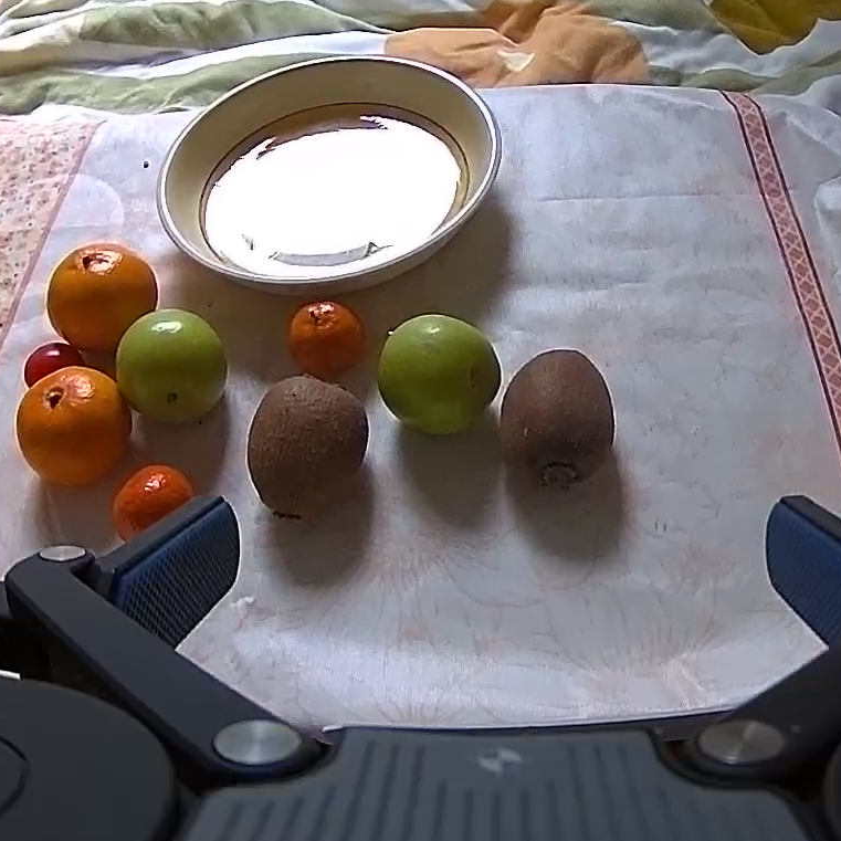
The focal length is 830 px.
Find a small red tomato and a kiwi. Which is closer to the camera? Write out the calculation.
Small red tomato: pixel (56, 354), depth: about 38.9 cm
Kiwi: pixel (554, 423), depth: about 34.6 cm
Depths: 34.6 < 38.9
Answer: kiwi
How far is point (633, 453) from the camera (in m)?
0.375
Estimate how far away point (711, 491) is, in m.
0.361
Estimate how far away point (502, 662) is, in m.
0.313
